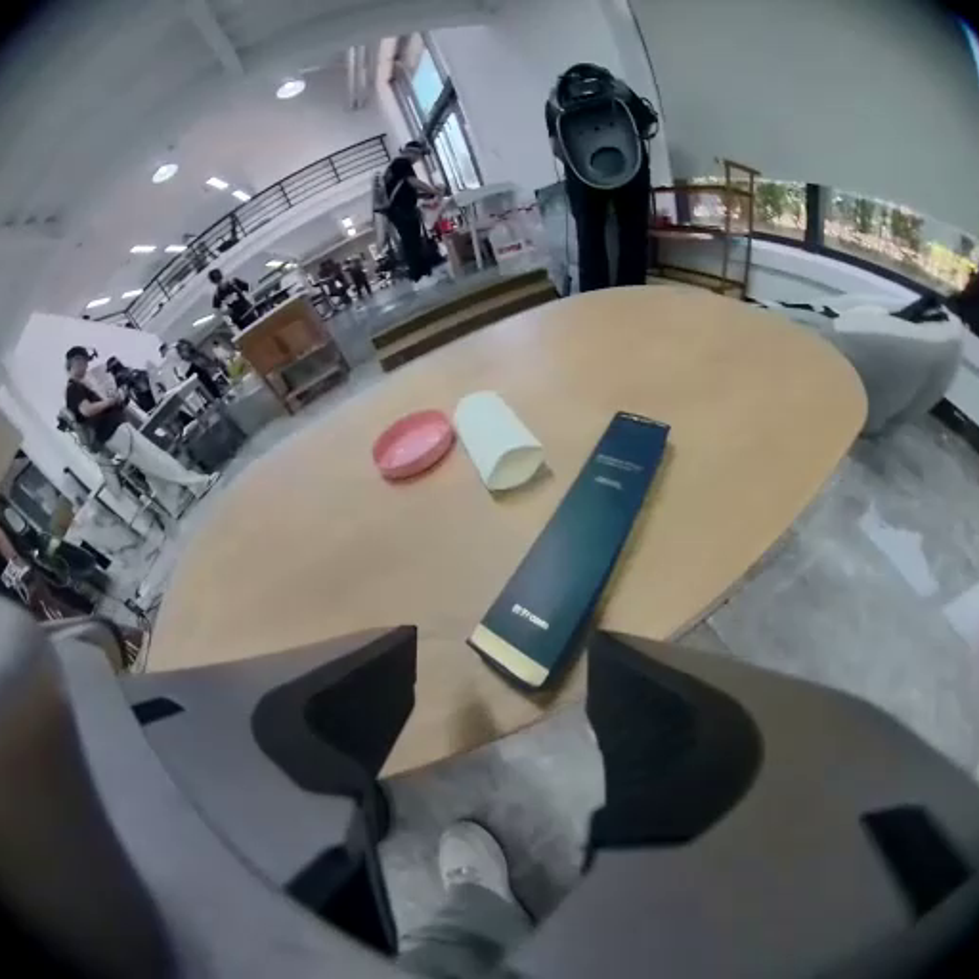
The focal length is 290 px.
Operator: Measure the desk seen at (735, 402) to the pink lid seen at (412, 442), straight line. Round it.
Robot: 0.30 m.
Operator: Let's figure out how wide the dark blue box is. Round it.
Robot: 0.04 m.
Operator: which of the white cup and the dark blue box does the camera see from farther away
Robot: The white cup.
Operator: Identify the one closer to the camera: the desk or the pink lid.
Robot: The desk.
